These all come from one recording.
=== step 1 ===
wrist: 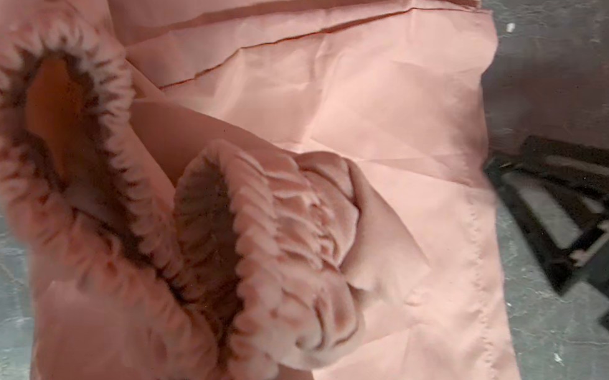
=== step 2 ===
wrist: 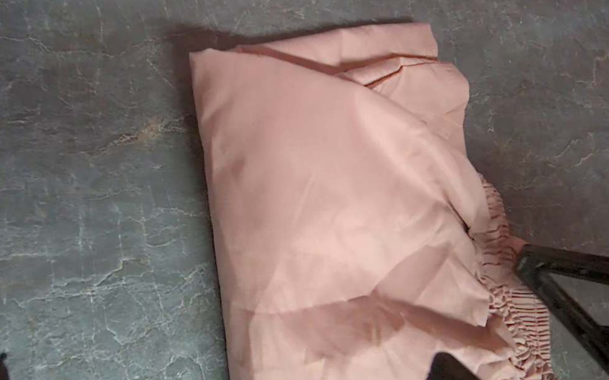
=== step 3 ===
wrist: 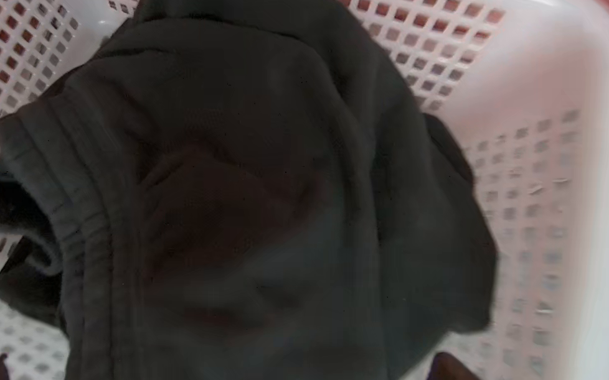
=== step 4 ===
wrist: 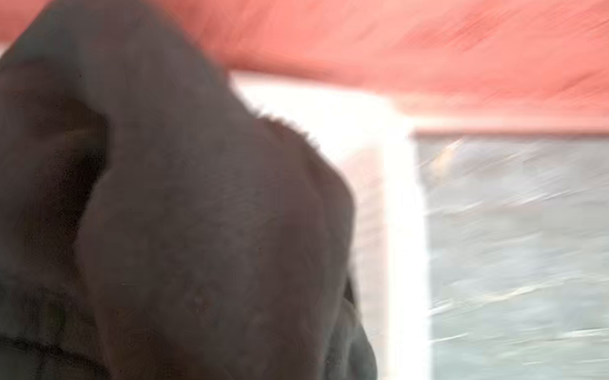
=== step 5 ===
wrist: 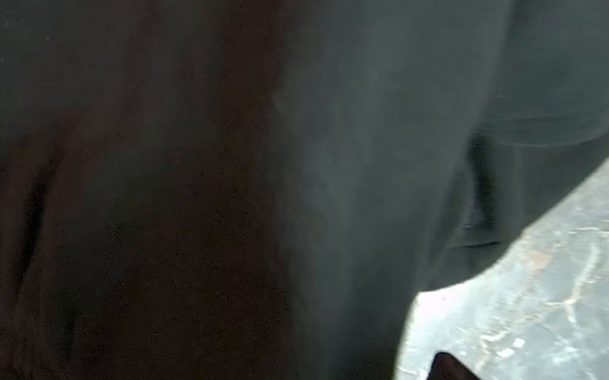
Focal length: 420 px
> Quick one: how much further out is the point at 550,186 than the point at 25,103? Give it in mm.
123
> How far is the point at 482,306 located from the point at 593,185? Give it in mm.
82
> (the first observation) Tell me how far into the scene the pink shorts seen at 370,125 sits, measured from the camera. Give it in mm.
311
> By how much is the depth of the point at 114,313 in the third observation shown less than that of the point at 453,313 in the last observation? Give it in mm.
80
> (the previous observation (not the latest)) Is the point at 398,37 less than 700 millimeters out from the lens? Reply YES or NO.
YES
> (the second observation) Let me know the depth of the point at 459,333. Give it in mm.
307
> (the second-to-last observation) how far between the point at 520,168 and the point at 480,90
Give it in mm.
79
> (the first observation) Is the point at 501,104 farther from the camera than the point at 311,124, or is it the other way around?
point at 501,104
